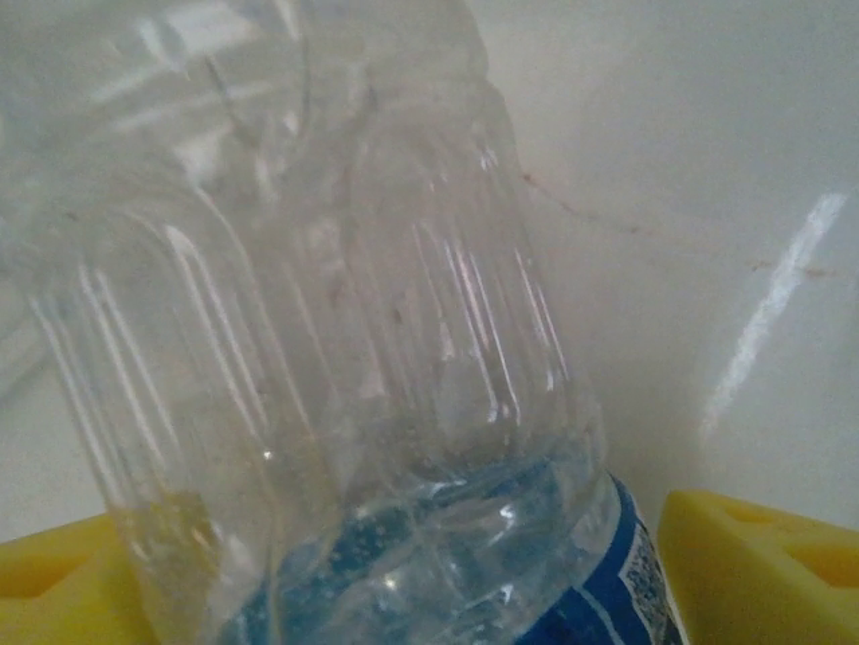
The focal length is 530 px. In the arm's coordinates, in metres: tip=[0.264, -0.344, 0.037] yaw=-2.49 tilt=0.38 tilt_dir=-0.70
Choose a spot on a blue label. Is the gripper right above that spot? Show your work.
Blue label: pixel (607, 594)
Where the gripper would land: (439, 518)
Offset right in the image ≈ 0.023 m
Offset up in the image ≈ 0.002 m
Image right, in the arm's axes = (cos(yaw), sin(yaw)) = (cos(-2.49), sin(-2.49)) = (-0.795, -0.606)
Image up, in the arm's axes = (-sin(yaw), cos(yaw)) = (0.606, -0.795)
Move = offset right * image right + offset up * image up = 0.023 * (-0.795, -0.606) + 0.002 * (0.606, -0.795) = (-0.017, -0.016) m
New position = tip + move = (0.264, -0.344) + (-0.017, -0.016) = (0.247, -0.360) m
Length of the move = sqrt((-0.017)^2 + (-0.016)^2) = 0.023 m
Lined up (within 0.02 m)? 0.023 >= 0.02, so no
